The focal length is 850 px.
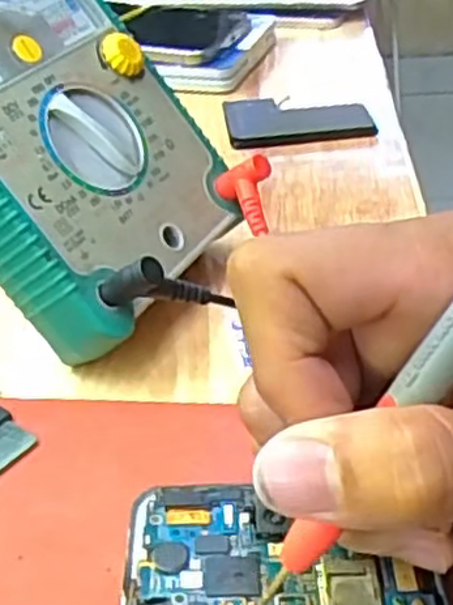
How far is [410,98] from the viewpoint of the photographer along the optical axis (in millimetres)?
2298

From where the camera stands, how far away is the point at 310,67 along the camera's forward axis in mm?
558

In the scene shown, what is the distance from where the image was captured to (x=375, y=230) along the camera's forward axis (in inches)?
6.87

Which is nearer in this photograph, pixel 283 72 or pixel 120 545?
pixel 120 545

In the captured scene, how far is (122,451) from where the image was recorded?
25.8cm

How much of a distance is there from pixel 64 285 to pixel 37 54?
0.285 ft

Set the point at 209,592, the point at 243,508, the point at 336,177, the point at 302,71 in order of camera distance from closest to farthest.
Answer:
the point at 209,592 → the point at 243,508 → the point at 336,177 → the point at 302,71

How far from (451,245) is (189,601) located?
10.5cm

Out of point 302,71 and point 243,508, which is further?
point 302,71

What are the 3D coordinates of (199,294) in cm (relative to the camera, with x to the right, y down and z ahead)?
(-0.9, -0.3, 28.6)

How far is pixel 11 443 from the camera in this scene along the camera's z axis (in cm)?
26.1

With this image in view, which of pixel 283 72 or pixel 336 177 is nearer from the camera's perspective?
pixel 336 177

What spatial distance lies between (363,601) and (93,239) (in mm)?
145

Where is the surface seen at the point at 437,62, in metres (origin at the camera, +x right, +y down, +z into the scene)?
(0.591, -0.675, 2.422)

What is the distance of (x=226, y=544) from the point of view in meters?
0.22

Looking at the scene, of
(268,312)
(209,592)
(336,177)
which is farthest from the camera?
(336,177)

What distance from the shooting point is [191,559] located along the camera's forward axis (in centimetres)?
21.5

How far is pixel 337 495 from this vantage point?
16.6cm

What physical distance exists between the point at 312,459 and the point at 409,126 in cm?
211.7

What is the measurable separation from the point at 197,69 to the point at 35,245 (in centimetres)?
27.4

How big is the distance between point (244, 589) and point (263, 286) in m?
0.08

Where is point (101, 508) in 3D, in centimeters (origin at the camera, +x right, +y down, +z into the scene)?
(-3.6, 5.9, 24.0)

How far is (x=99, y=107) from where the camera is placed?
308 mm
